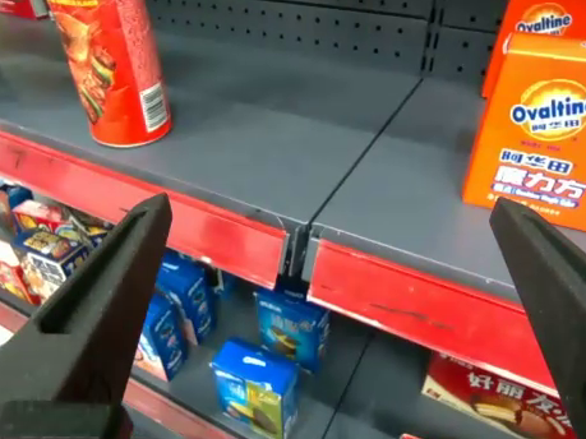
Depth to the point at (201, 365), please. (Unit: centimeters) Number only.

65.1

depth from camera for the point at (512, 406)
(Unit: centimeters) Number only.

54.1

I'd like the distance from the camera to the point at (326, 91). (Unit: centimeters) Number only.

45.0

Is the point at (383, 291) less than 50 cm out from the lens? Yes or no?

yes

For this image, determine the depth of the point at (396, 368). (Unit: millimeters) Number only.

637

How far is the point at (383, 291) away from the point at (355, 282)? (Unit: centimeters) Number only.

1.8

